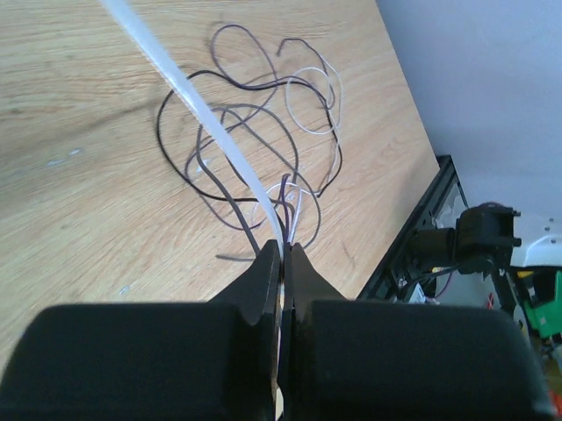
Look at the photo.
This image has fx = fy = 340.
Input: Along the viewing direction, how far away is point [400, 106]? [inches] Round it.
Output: I'd estimate 25 inches.
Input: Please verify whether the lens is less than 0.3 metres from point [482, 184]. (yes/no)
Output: No
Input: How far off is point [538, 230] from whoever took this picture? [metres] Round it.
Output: About 0.44 metres from the camera.
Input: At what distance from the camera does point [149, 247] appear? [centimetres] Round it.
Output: I'd say 27 centimetres.
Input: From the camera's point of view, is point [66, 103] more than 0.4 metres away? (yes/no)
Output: No
